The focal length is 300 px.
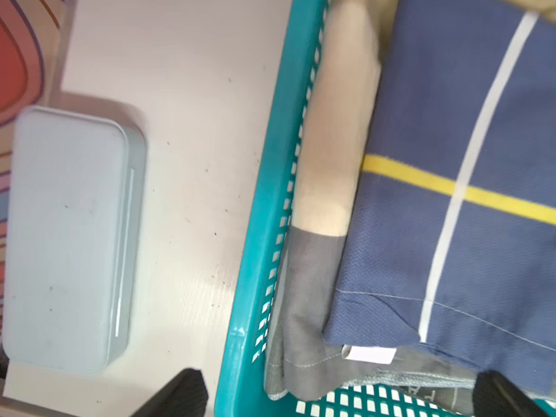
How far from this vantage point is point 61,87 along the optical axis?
0.988 ft

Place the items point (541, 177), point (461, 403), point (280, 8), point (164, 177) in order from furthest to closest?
point (164, 177) > point (280, 8) > point (461, 403) > point (541, 177)

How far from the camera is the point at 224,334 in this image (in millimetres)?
294

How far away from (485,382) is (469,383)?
15.2cm

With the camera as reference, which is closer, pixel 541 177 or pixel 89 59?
pixel 541 177

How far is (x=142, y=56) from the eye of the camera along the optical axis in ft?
0.94

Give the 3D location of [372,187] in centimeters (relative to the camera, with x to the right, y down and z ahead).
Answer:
(5.6, -1.2, 17.1)

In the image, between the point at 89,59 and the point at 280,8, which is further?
the point at 89,59

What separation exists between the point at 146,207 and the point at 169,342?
12.0 cm

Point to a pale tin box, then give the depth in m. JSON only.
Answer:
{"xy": [64, 237], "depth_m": 0.279}

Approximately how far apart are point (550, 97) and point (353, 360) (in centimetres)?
20.3

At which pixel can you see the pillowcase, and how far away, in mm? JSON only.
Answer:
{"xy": [489, 186], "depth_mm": 170}

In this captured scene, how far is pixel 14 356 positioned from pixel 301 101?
0.31 meters

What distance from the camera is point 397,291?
177mm

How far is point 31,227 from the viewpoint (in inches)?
11.15

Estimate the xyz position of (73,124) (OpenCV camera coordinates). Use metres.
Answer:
(-0.154, -0.061, 0.271)

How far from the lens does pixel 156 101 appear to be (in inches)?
11.35

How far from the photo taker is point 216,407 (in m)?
0.18

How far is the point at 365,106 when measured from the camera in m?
0.16
